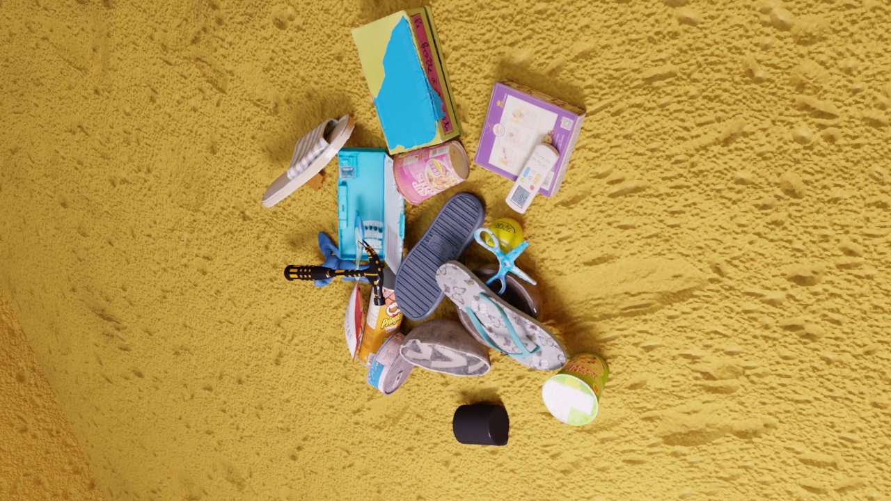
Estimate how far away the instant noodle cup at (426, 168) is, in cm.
110.9
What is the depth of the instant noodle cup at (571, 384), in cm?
110.3
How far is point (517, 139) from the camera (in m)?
0.999
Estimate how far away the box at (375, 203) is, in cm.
121.8
